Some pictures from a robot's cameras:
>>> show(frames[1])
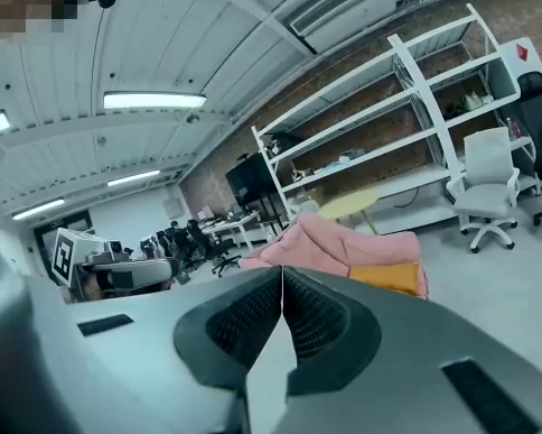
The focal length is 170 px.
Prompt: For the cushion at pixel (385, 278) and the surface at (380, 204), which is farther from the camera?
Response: surface at (380, 204)

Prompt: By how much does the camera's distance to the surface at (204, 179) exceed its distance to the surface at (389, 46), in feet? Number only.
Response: 11.5

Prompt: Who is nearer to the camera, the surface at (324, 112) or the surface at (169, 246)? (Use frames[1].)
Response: surface at (324, 112)

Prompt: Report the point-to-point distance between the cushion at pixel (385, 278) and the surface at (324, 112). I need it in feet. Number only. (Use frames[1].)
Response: 7.6

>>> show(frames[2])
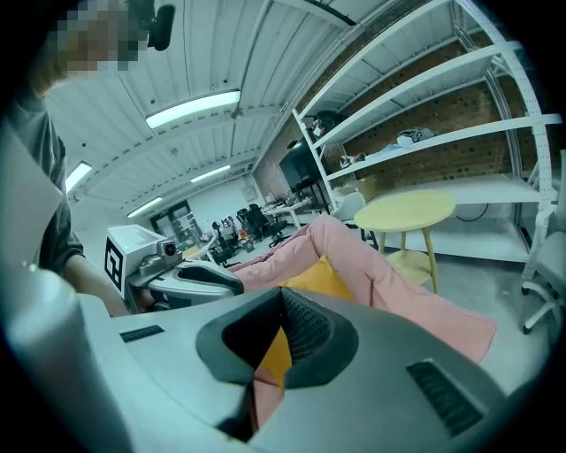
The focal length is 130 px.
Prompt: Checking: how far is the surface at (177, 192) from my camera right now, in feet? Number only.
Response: 12.8

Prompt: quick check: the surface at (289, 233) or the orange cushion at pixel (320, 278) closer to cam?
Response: orange cushion at pixel (320, 278)

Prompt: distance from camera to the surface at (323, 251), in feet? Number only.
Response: 1.7

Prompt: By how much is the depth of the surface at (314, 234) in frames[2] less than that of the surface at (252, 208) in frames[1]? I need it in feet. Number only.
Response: 10.3

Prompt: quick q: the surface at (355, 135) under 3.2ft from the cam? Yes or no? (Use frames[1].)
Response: no

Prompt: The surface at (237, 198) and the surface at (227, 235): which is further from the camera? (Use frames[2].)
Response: surface at (237, 198)

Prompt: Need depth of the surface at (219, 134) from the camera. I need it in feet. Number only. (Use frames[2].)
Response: 8.4

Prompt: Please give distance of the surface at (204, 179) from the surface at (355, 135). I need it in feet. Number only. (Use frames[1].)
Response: 13.6

